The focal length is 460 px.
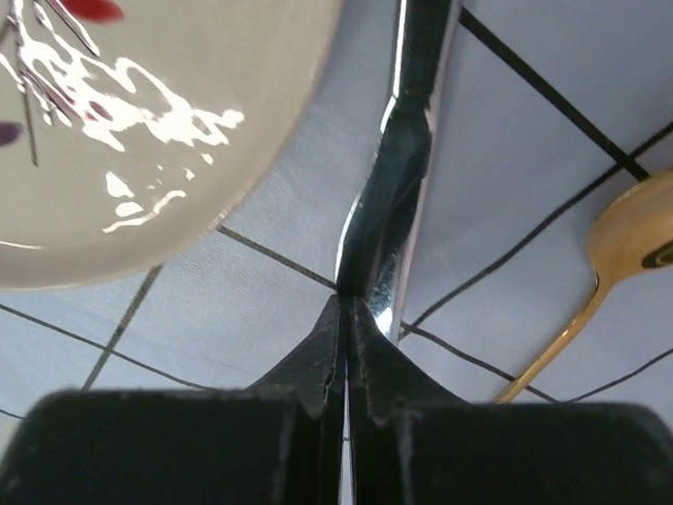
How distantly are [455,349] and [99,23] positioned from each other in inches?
5.60

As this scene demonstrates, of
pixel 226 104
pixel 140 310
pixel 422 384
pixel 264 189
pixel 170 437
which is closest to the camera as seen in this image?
pixel 170 437

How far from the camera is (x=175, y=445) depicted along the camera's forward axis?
0.031 metres

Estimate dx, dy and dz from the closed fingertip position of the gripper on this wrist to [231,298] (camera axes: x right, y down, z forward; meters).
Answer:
(-0.039, -0.002, 0.005)

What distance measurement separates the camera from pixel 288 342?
16.8cm

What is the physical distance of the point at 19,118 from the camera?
108mm

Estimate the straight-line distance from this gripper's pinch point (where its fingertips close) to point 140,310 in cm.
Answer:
7.4

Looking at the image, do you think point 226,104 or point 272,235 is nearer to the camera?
point 226,104

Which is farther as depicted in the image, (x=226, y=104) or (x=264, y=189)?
(x=264, y=189)

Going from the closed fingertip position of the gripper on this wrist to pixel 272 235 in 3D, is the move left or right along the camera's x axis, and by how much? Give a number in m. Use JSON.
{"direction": "left", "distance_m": 0.023}

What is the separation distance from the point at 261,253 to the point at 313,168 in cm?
3.5

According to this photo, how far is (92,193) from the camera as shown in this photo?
0.396 ft

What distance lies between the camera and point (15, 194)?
123 millimetres

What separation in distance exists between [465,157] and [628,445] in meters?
0.092

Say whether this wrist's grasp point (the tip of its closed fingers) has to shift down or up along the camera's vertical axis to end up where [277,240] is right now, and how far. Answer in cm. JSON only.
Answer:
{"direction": "up", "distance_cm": 2.1}

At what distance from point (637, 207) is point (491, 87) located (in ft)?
0.147

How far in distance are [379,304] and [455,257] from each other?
0.029 metres

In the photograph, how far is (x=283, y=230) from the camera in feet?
0.437

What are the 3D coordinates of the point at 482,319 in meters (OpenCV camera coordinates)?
(0.050, 0.023, 0.153)

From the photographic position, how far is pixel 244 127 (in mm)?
104

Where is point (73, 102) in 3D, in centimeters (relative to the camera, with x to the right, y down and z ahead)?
(-6.0, -3.4, 10.4)

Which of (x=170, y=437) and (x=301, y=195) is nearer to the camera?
(x=170, y=437)

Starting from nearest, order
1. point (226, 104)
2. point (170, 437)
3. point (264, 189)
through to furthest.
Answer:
point (170, 437) → point (226, 104) → point (264, 189)

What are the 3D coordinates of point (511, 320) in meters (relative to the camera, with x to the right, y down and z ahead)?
(0.060, 0.023, 0.152)

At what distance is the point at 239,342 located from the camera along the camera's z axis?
0.558ft

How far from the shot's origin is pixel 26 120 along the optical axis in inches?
4.25
